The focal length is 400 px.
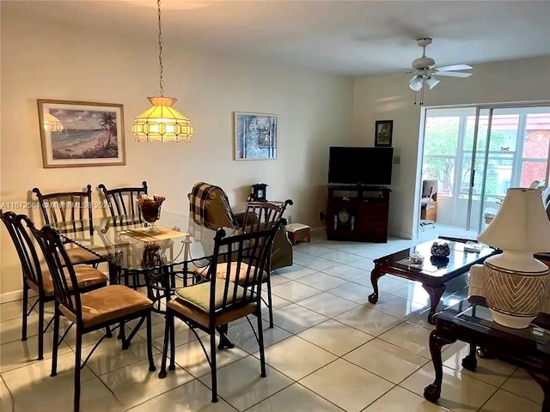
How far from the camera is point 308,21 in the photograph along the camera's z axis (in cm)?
350

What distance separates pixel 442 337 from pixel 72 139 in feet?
11.7

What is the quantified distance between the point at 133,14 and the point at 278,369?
3003 millimetres

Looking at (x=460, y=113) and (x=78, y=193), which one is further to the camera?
(x=460, y=113)

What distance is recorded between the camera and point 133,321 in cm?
329

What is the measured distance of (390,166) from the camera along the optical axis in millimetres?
6035

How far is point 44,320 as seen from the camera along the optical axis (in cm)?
325

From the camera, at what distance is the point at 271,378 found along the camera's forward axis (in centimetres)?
252

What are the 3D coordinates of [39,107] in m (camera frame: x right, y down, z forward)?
(-2.12, -0.89, 3.63)

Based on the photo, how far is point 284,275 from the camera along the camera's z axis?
174 inches

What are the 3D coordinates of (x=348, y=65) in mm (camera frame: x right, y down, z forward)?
(1004, -1919, 5504)

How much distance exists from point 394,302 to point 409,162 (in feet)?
9.75

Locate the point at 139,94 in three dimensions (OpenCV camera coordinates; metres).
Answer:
(-1.42, -1.17, 4.23)

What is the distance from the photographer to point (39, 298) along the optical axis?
2684mm

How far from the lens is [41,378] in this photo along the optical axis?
2471 millimetres

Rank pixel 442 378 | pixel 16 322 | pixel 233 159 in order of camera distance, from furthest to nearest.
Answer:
pixel 233 159 → pixel 16 322 → pixel 442 378

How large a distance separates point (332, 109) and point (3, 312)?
5.02 metres

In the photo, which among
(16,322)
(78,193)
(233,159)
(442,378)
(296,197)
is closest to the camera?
(442,378)

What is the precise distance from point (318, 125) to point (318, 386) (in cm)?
450

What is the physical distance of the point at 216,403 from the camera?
7.45 ft

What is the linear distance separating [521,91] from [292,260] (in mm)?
3494

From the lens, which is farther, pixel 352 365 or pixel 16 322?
pixel 16 322

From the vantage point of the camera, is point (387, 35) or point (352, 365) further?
point (387, 35)
